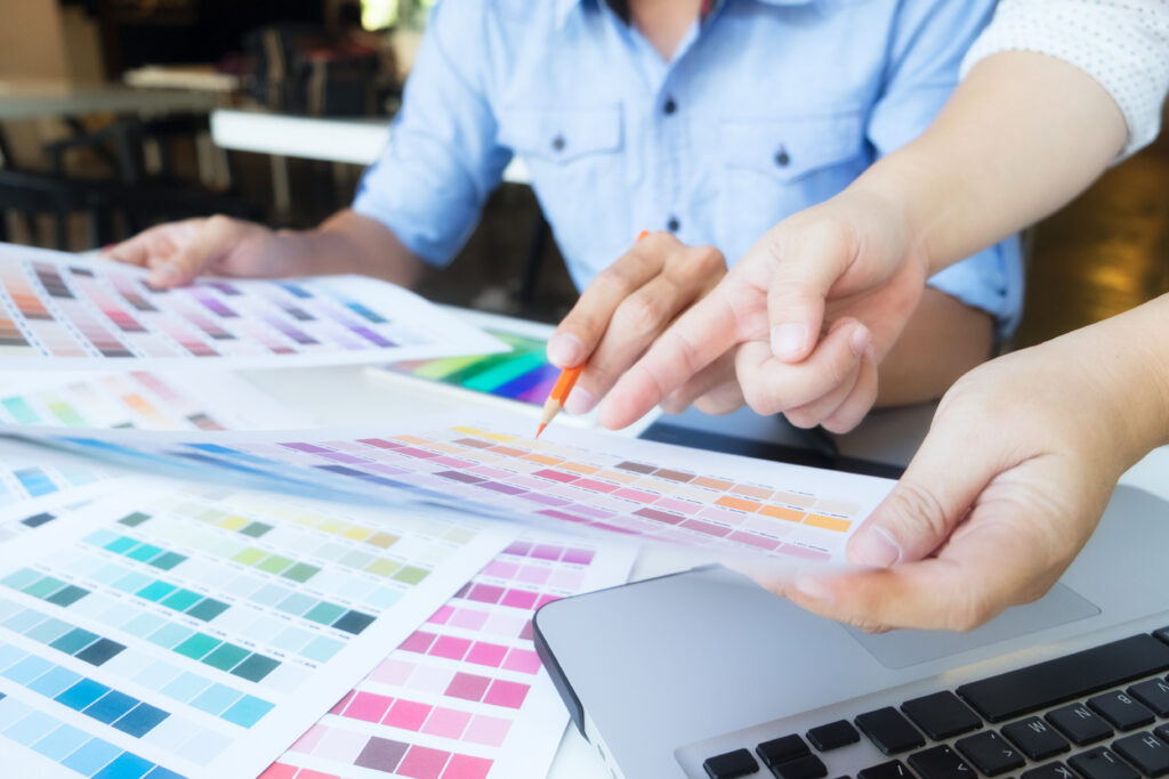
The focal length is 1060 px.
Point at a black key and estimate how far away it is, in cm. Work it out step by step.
Pixel: (941, 715)
Edges: (902, 707), (981, 723)
Size in the image = sqrt((981 - 902)^2 + (723 - 707)^2) = 81 px
Physical size ≈ 2.4 cm
Distance = focal length * physical size / size in the image = 1060 * 2.4 / 81 = 31.4 cm
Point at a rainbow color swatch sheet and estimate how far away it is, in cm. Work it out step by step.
Pixel: (541, 484)
Edges: (21, 431), (863, 513)
Size in the image = sqrt((863 - 21)^2 + (513 - 431)^2) = 846 px
Physical size ≈ 28.3 cm
Distance = focal length * physical size / size in the image = 1060 * 28.3 / 846 = 35.5 cm
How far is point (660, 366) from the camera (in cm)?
45.4
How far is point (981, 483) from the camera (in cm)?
34.0
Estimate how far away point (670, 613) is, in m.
0.375
